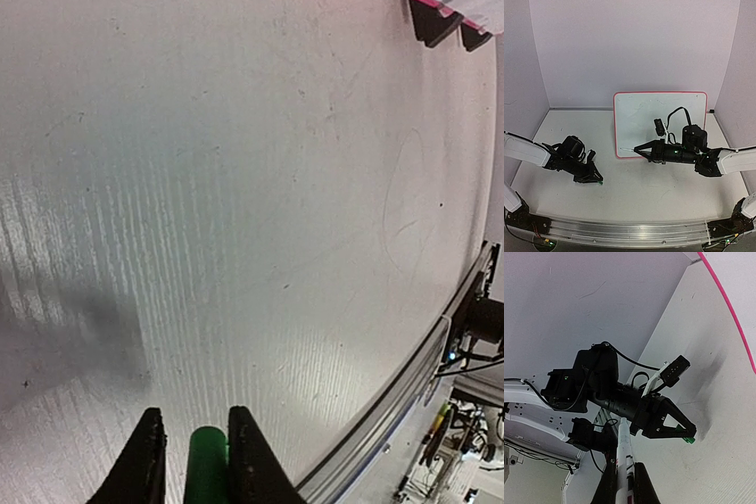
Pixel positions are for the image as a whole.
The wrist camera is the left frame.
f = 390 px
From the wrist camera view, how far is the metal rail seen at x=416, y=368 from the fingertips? 355 millimeters
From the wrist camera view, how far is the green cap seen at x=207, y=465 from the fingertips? 14 millimeters
